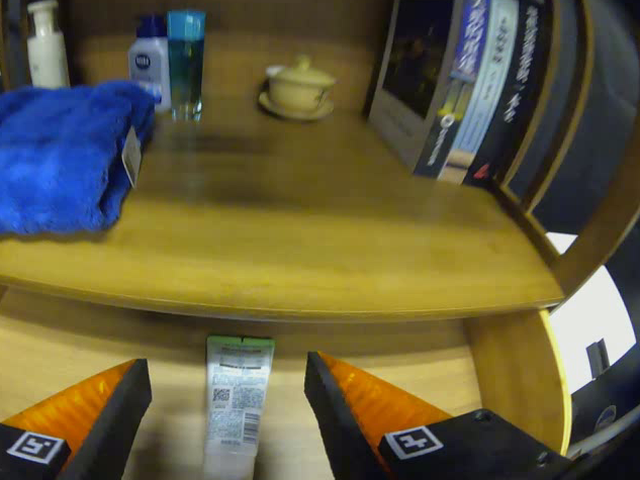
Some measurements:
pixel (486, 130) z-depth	307 mm
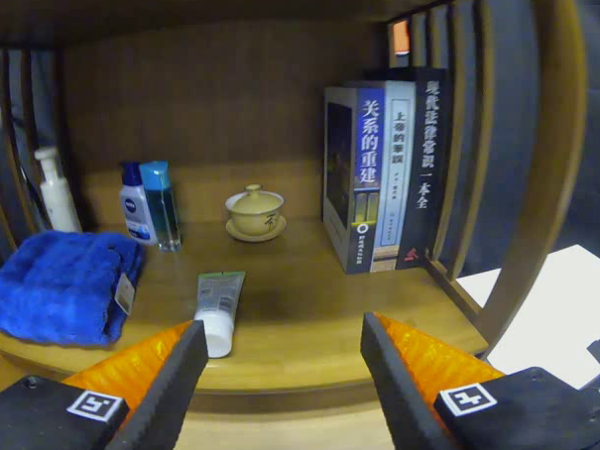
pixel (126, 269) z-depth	359 mm
